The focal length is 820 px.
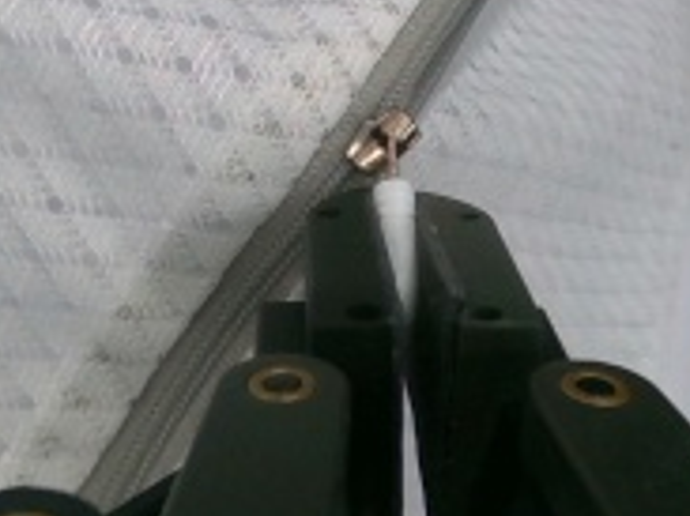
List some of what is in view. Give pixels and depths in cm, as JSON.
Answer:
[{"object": "small coppery metal slider", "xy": [382, 145], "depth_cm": 15.6}]

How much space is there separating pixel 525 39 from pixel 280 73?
71 millimetres

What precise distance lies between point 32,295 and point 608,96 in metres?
0.144

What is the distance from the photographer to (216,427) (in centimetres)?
6.9

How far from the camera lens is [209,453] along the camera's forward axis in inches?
2.58

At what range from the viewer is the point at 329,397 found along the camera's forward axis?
74 millimetres

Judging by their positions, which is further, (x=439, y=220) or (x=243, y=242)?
(x=243, y=242)

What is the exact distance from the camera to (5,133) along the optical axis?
5.69 inches

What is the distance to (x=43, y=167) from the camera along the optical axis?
145mm

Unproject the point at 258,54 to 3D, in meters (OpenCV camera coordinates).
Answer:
(-0.017, -0.040, 0.162)

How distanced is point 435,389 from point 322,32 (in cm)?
10.3

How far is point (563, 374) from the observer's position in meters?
0.076

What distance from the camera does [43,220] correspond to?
0.141 metres

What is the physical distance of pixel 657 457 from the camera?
0.212ft

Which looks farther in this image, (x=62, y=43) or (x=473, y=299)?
(x=62, y=43)

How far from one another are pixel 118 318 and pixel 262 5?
7.2 cm

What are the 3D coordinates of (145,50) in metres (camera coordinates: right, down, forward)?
(-0.038, -0.039, 0.155)
